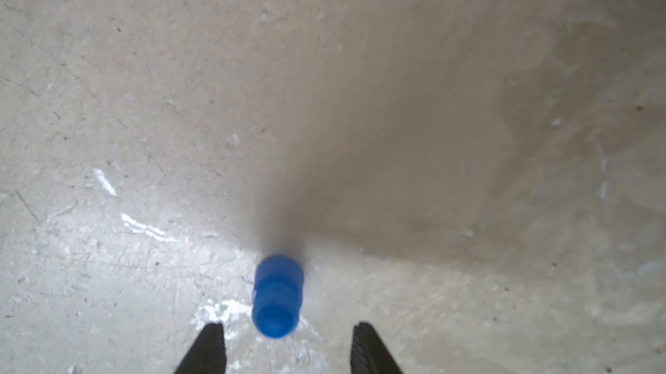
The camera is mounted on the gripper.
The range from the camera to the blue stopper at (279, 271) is 11 centimeters.
